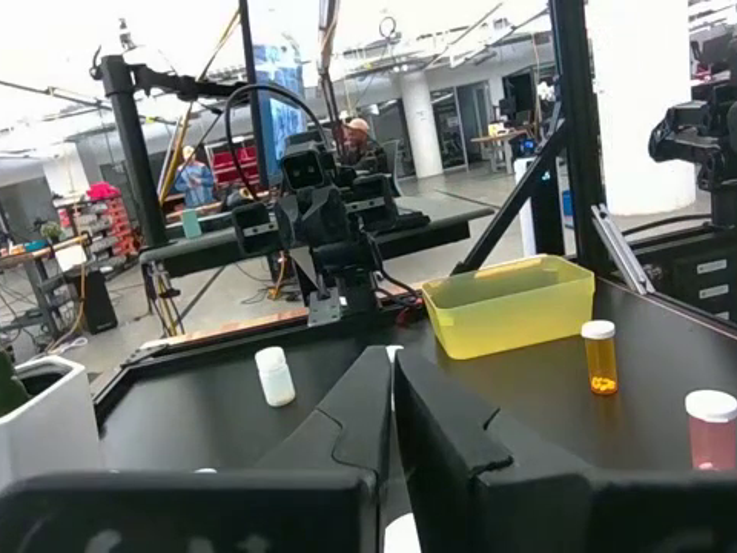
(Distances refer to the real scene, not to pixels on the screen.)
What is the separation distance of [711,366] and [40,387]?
52.9cm

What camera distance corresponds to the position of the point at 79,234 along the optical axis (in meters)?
3.518

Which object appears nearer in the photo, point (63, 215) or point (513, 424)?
point (513, 424)

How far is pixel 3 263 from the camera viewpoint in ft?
10.768

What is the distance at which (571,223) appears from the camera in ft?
2.544

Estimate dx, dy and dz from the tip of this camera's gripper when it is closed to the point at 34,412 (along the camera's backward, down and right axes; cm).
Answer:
(-22.3, 7.5, -23.8)

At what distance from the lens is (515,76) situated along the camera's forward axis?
348.8cm

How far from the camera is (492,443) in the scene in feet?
0.212

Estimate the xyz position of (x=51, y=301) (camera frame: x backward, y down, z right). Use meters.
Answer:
(-3.360, 0.178, -2.223)

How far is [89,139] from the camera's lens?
12.329 ft

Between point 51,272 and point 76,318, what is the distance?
484mm

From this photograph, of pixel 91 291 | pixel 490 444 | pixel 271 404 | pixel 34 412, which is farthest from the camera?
pixel 91 291

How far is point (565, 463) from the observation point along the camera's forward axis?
0.060 meters

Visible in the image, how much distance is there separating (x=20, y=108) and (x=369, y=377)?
4549 millimetres

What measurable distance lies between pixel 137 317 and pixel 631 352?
3.083m

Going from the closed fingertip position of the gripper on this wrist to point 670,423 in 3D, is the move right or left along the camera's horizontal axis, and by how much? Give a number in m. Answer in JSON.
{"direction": "right", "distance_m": 0.206}

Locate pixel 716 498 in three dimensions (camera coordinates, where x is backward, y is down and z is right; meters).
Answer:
(-0.036, 0.016, 0.025)

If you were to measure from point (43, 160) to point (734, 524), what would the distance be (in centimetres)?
460.9

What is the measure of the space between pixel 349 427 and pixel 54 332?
3.602 m

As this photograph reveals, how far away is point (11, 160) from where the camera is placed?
12.012 feet

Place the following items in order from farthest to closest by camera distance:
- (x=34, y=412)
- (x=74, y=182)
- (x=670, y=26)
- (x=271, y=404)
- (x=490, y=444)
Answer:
(x=74, y=182)
(x=670, y=26)
(x=271, y=404)
(x=34, y=412)
(x=490, y=444)

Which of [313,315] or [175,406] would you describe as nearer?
[175,406]

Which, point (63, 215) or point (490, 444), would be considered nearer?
point (490, 444)

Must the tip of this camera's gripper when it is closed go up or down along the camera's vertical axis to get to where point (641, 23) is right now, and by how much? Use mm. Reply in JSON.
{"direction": "up", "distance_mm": 1416}

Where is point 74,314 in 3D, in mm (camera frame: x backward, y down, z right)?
(-3285, 257, -2010)

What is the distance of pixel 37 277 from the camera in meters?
3.299

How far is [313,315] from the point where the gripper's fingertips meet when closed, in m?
0.500
